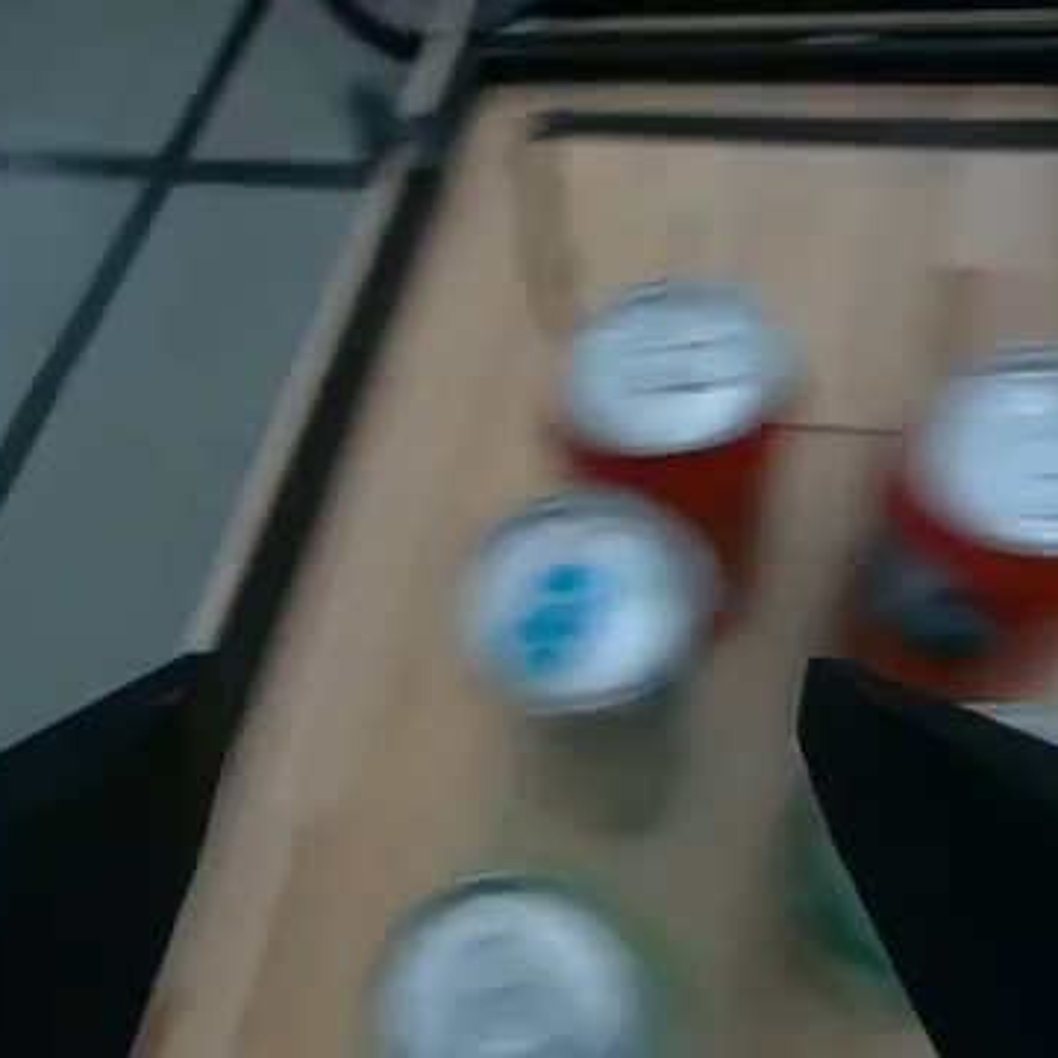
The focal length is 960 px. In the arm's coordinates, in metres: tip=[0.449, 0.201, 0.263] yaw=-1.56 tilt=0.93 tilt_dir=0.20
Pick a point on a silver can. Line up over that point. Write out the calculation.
Silver can: pixel (512, 974)
Where the gripper would land: (652, 960)
Gap right in the picture ≈ -0.019 m
Gap up in the picture ≈ -0.018 m
Picture right, in the arm's axes = (cos(yaw), sin(yaw)) = (cos(-1.56), sin(-1.56)) = (0.011, -1.000)
Picture up, in the arm's axes = (-sin(yaw), cos(yaw)) = (1.000, 0.011)
Move = gap right · picture right + gap up · picture up = -0.019 · (0.011, -1.000) + (-0.018) · (1.000, 0.011) = (-0.018, 0.019) m
Target = tip + move = (0.449, 0.201) + (-0.018, 0.019) = (0.431, 0.220) m
Distance to move = √((-0.018)² + 0.019²) = 0.026 m
Lined up before the move (within 0.02 m)? 0.026 ≥ 0.02, so no
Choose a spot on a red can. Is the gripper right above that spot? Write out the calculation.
Red can: pixel (683, 371)
Where the gripper would land: (652, 960)
Gap right in the picture ≈ 0.028 m
Gap up in the picture ≈ 0.109 m
Picture right, in the arm's axes = (cos(yaw), sin(yaw)) = (cos(-1.56), sin(-1.56)) = (0.011, -1.000)
Picture up, in the arm's axes = (-sin(yaw), cos(yaw)) = (1.000, 0.011)
Move = gap right · picture right + gap up · picture up = 0.028 · (0.011, -1.000) + 0.109 · (1.000, 0.011) = (0.109, -0.027) m
Target = tip + move = (0.449, 0.201) + (0.109, -0.027) = (0.558, 0.174) m
Distance to move = √(0.109² + (-0.027)²) = 0.112 m
Lined up (within 0.02 m)? 0.112 ≥ 0.02, so no
